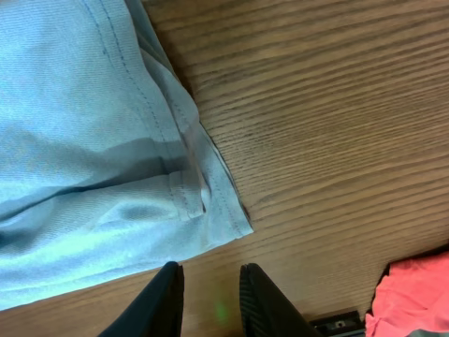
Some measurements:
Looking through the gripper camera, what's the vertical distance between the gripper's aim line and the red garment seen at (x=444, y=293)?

Down: 0.174 m

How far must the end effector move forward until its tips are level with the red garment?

0.157 m

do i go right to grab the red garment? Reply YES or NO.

YES

